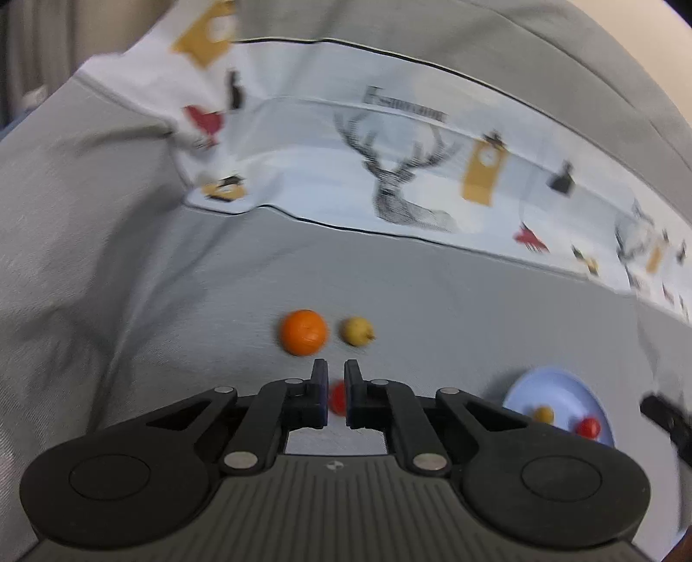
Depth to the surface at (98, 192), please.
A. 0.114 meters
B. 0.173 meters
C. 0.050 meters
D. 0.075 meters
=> B. 0.173 meters
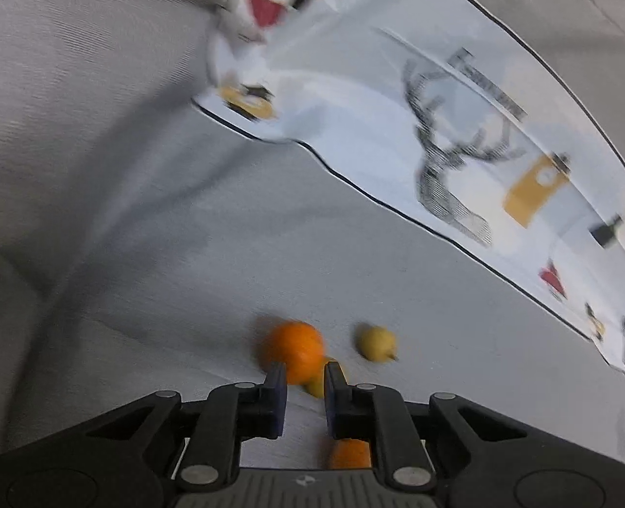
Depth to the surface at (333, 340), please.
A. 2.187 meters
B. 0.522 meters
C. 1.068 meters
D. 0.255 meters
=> D. 0.255 meters
